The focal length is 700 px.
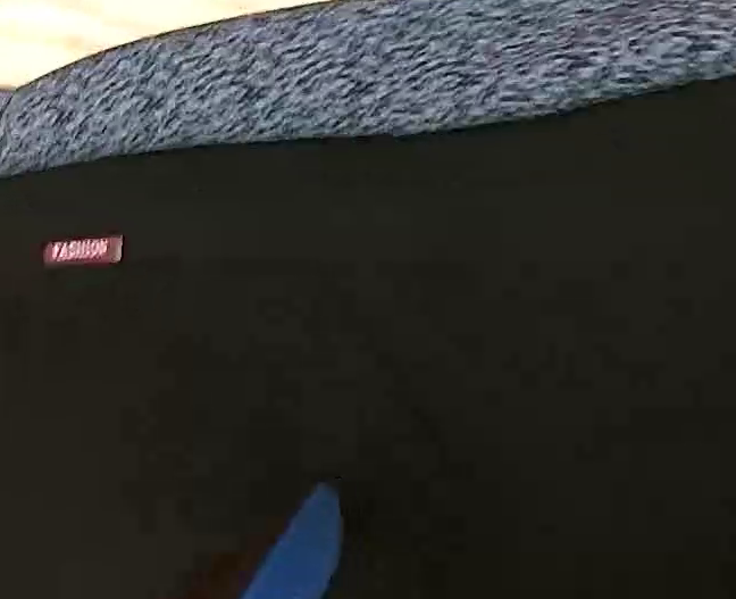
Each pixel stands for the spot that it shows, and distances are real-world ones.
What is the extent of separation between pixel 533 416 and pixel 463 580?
39 mm

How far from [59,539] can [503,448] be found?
12.8cm

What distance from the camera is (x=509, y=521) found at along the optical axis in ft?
0.465

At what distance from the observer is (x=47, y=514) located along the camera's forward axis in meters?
0.181

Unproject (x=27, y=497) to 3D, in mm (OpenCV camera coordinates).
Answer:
(-105, 56, 185)

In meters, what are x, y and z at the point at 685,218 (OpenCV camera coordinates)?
(0.072, -0.019, 0.148)

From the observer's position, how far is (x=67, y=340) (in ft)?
0.636

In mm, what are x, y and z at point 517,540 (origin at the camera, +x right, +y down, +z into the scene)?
(30, 51, 140)

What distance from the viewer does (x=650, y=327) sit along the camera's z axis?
144 mm

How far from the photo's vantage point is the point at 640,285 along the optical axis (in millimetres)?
147

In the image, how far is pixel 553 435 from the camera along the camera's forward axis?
144 millimetres

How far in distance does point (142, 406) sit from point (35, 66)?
0.171m

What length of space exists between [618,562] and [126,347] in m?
0.136

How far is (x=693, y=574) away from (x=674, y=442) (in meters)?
0.029

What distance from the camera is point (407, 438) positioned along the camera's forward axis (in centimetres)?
15.5

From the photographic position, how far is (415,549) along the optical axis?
0.480 ft

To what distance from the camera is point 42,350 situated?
0.197 m
